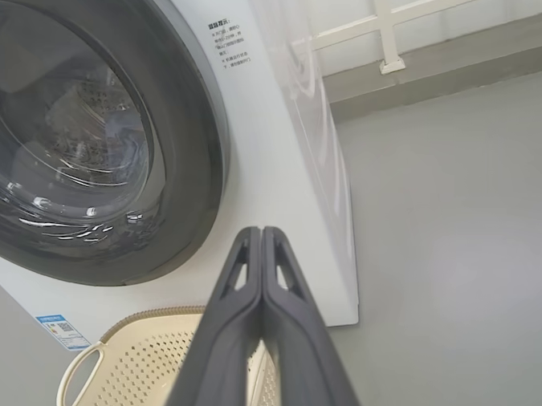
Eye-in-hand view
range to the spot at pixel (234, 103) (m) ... 0.425
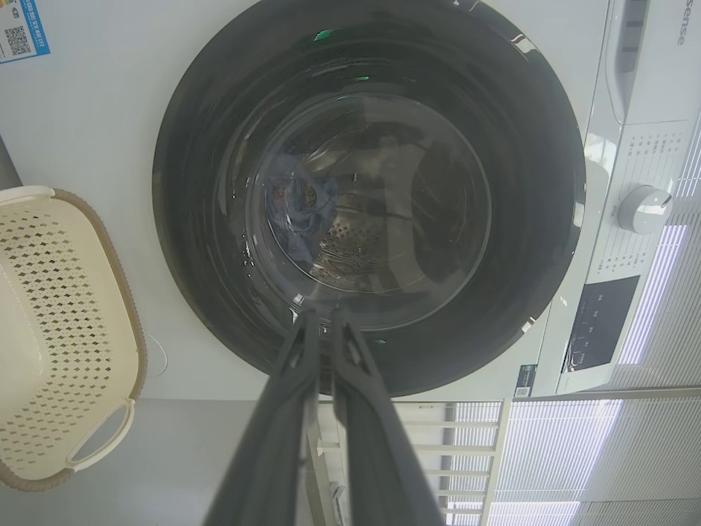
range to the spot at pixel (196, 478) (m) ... 0.850
